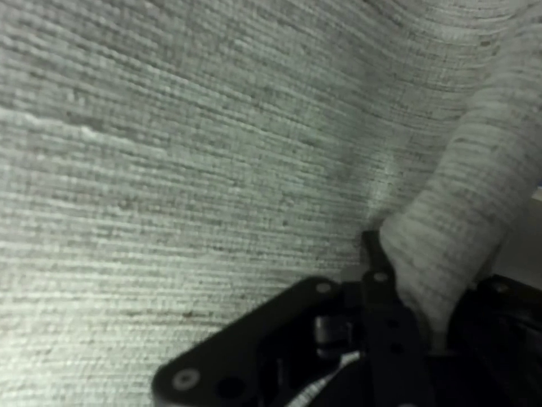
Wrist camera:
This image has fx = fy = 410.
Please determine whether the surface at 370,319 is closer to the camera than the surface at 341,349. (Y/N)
Y.

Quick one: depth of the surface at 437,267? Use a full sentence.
Seen from the camera, the surface at 437,267 lies at a depth of 12.2 centimetres.

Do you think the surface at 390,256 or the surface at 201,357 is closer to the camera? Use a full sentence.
In this photo, of the surface at 390,256 and the surface at 201,357, the one closer to the camera is the surface at 201,357.

